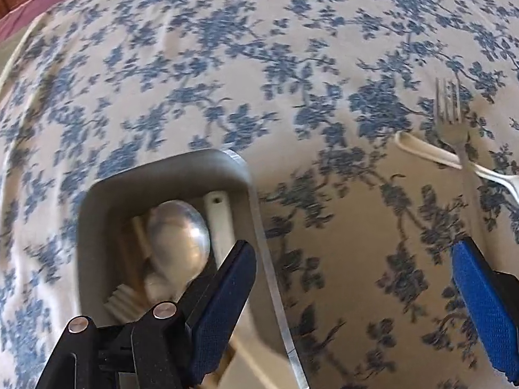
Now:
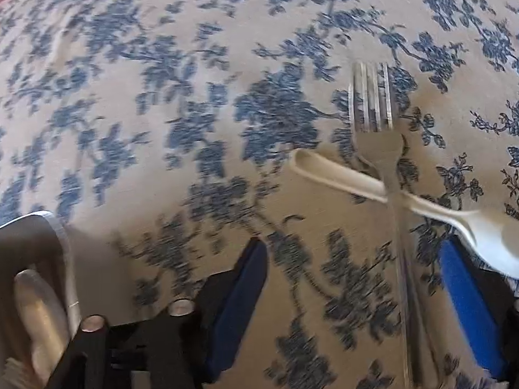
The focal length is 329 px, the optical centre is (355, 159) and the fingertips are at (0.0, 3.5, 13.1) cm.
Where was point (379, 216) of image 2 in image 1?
[456, 177]
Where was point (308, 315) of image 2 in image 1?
[409, 240]
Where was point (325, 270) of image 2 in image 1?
[420, 210]
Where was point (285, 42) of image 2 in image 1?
[379, 60]
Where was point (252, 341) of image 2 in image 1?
[367, 258]
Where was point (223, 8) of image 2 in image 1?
[326, 29]
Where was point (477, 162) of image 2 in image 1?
[515, 150]
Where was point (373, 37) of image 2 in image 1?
[441, 62]
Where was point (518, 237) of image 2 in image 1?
out of view
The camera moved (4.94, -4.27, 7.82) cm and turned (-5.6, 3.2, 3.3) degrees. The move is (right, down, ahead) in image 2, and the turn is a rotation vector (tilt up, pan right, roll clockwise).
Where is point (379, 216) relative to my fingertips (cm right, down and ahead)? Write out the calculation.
Match in image 1: (456, 177)
Lens distortion: small
With the camera's turn undone = (456, 177) rotated by (5.6, -3.2, -3.3) degrees = (436, 140)
Shift in y = 140 - 216 = -76 px
Pixels from centre = 140 - 159 = -19 px
Depth = (focal length × move down - pixels from centre × move ahead) / shift = (329 × (-4.27) - (-19) × 7.82) / (-76) = (-1404.83 - (-148.58)) / (-76) = -1256.25 / (-76) = 16.5 cm
Right of the camera = (x - centre x) × depth / focal length = (379 - 355) × 16.5 / 329 = 1.2 cm
Down from the camera = (y - centre y) × depth / focal length = (216 - 159) × 16.5 / 329 = 2.9 cm
Offset = (right, down, depth) - fingertips = (1.2, 2.9, 16.5) - (0.0, 3.5, 13.1) = (1.2, -0.6, 3.4) cm
Between the fingers? no
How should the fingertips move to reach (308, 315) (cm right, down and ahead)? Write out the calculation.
Match in image 1: (409, 240)
Lens distortion: too large to triangulate
Depth ≈ 14.2 cm
Right of the camera ≈ -2.2 cm
Down from the camera ≈ 7.4 cm
Offset = (right, down, depth) - fingertips = (-2.2, 7.4, 14.2) - (0.0, 3.5, 13.1) = (-2.2, 3.9, 1.1) cm
Between the fingers? no
